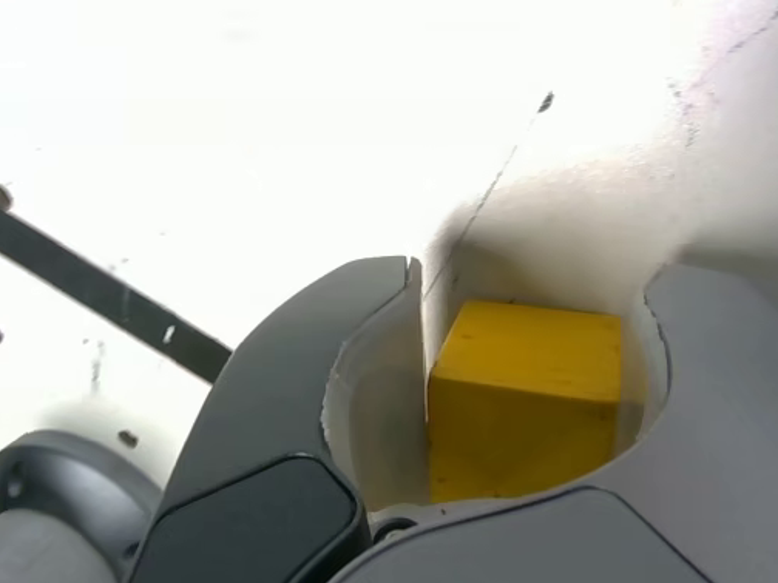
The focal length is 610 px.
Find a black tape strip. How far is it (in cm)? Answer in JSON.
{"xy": [139, 316], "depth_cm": 20.7}
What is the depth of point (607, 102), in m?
0.134
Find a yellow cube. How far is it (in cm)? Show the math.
Pixel: (524, 387)
Opposite edges: (428, 401), (618, 401)
Span in the image = 618 - 428 = 190 px
Real span ≈ 3.9 cm
Distance from the camera = focal length × real span / span in the image = 610 × 3.9 / 190 = 12.5 cm
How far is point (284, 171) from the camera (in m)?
0.165
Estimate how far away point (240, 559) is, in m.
0.065
